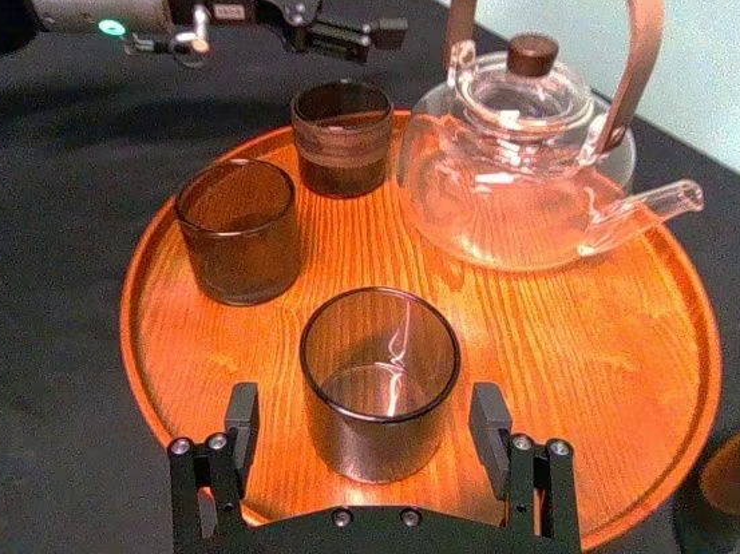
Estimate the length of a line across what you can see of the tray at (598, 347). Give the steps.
True size: about 29.8 cm
Edge pixels: (125, 285), (705, 439)
Size in pixels = sqrt((705 - 125)^2 + (439 - 285)^2) = 600 px
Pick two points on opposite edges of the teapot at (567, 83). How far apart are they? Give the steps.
True size: about 13.5 cm
Edge pixels: (411, 115), (652, 67)
Size in pixels = sqrt((652 - 411)^2 + (115 - 67)^2) = 246 px
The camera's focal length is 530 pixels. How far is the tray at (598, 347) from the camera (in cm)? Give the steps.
Depth = focal length * true size / size in pixels = 530 * 29.8 / 600 = 26.3 cm
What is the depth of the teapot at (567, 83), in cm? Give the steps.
Depth = focal length * true size / size in pixels = 530 * 13.5 / 246 = 29.1 cm
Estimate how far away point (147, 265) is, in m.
0.325
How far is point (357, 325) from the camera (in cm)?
25.0
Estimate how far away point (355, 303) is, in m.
0.237
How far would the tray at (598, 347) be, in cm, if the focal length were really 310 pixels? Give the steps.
Depth = focal length * true size / size in pixels = 310 * 29.8 / 600 = 15.4 cm
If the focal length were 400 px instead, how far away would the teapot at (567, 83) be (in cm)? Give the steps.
Depth = focal length * true size / size in pixels = 400 * 13.5 / 246 = 22.0 cm
